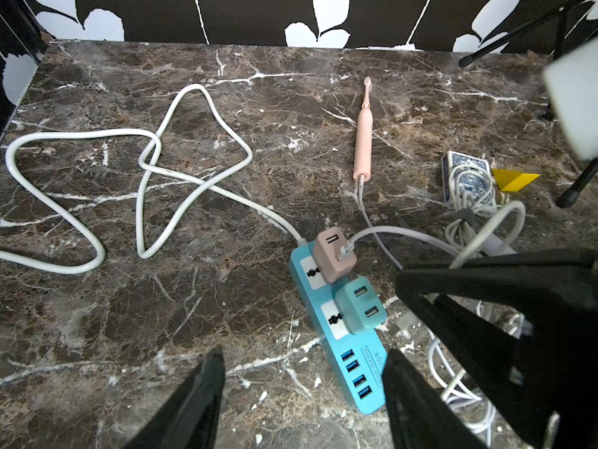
distance camera the pink USB adapter at (333, 254)
A. 12.5 centimeters
B. 23.7 centimeters
B
camera to the electric toothbrush at (362, 143) distance pls
A. 12.1 centimeters
B. 38.0 centimeters
C. 21.4 centimeters
D. 6.8 centimeters
B
Is the brown marble table at (101, 310) less than 20 centimeters out from the lens?
A. No
B. Yes
A
Is the separation between the surface at (105, 156) and the camera under 20 centimeters?
A. No
B. Yes
A
What's the camera depth reading for the teal power strip at (337, 350)?
A. 24.4 centimeters
B. 6.6 centimeters
C. 10.2 centimeters
D. 15.8 centimeters
A
Is the separation between the surface at (455, 262) and the camera under 7 centimeters?
A. Yes
B. No
B
From the camera's point of view, how much farther is the surface at (128, 61) than the surface at (135, 376)?
A. 31.7 centimeters
B. 18.3 centimeters
B
